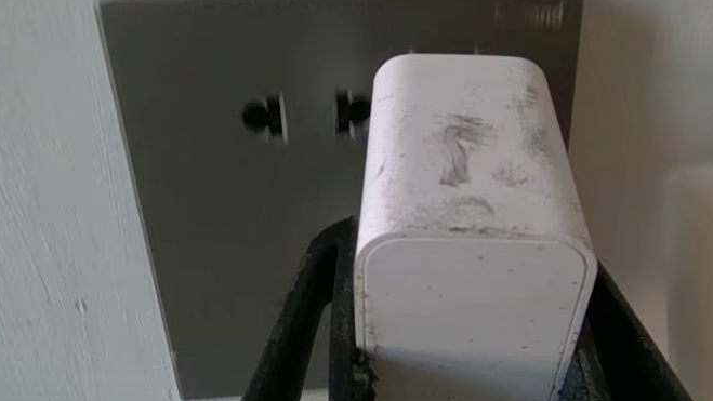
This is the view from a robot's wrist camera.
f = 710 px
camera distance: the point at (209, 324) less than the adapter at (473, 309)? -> No
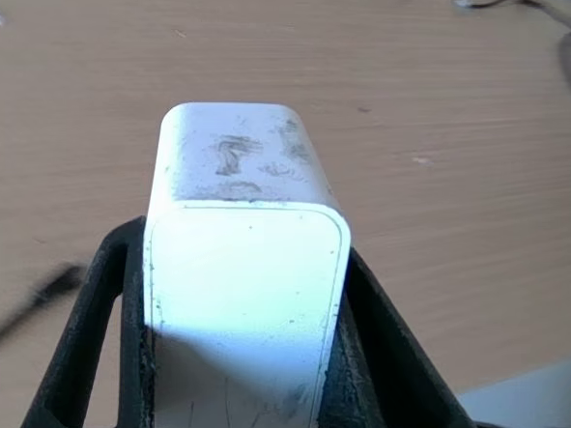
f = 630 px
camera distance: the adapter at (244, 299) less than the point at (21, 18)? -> Yes
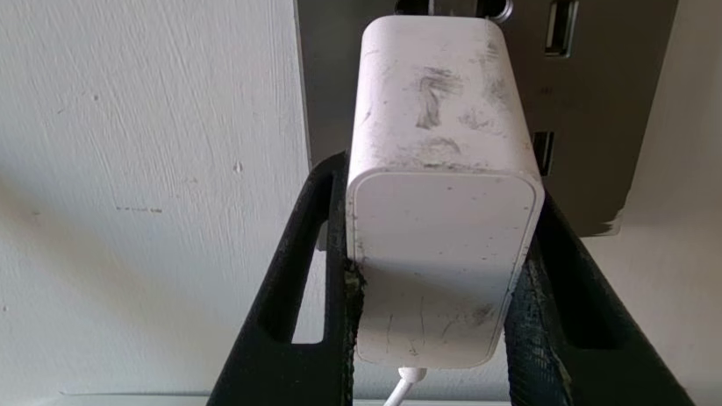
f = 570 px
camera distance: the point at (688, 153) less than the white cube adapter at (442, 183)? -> No
